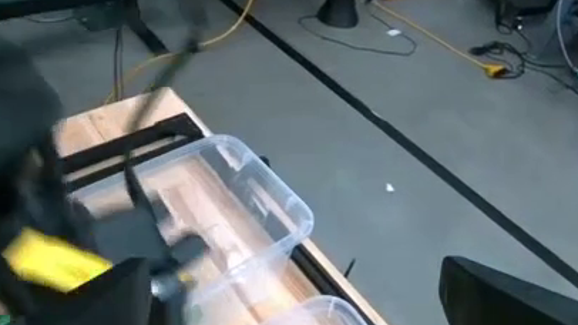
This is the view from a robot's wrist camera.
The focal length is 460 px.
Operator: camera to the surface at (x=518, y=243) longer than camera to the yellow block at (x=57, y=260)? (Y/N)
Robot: Y
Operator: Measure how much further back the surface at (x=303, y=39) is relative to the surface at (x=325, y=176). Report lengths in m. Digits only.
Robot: 0.83
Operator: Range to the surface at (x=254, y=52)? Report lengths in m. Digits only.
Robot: 2.67
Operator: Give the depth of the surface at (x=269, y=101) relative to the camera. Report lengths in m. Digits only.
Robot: 2.35
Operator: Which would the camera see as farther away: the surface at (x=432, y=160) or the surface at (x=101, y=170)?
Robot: surface at (x=432, y=160)
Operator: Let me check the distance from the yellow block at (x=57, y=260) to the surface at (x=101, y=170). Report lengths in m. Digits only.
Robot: 0.52
